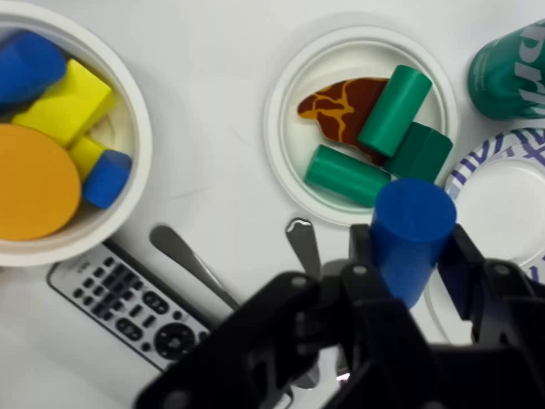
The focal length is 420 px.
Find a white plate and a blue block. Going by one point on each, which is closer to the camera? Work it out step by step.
White plate: pixel (290, 136), depth: about 32.3 cm
Blue block: pixel (413, 213), depth: about 15.1 cm
Compare the depths: 15.1 < 32.3
Closer to the camera: blue block
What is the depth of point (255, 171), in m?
0.325
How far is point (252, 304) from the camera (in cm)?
10.9
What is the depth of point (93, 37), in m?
0.243
